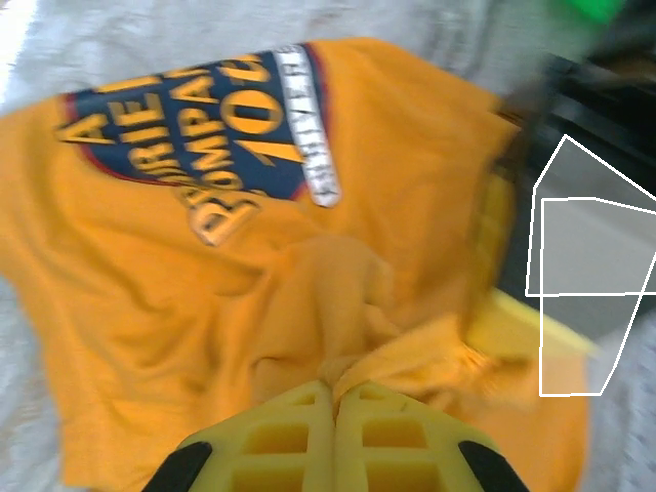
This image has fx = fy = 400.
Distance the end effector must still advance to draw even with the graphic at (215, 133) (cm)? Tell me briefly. 18.7 cm in the pointing direction.
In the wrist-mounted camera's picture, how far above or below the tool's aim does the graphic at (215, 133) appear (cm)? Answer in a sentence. You need 2.9 cm up.
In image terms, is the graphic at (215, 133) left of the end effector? yep
